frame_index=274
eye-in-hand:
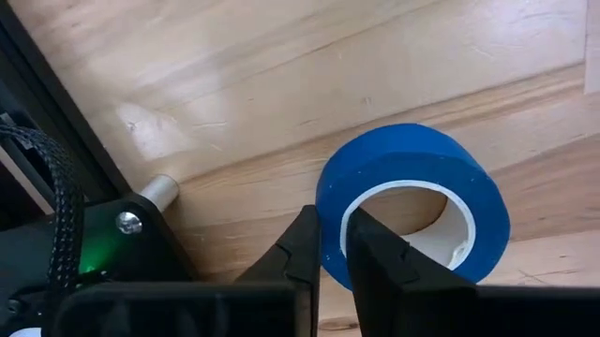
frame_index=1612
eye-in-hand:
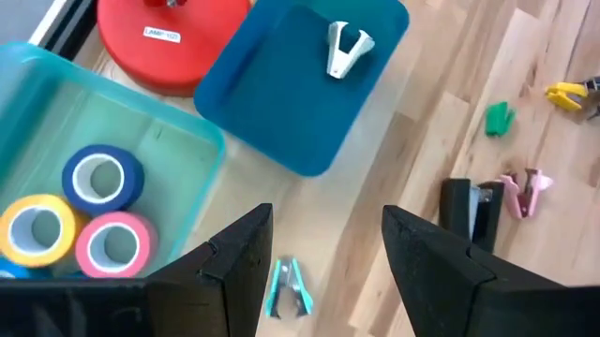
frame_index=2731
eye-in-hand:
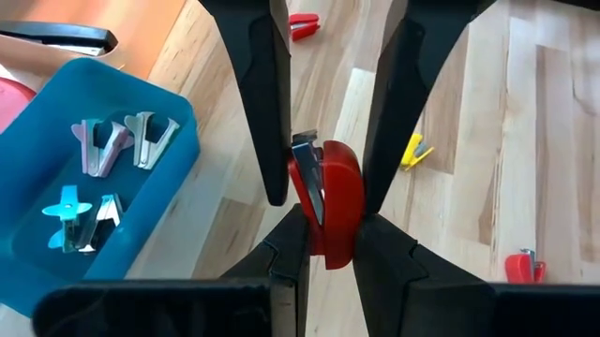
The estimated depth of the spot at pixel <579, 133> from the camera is 35.3cm.
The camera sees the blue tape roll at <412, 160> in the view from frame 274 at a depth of 8.8cm.
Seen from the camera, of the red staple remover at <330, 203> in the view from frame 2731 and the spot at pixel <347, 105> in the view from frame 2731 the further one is the spot at pixel <347, 105> in the view from frame 2731.
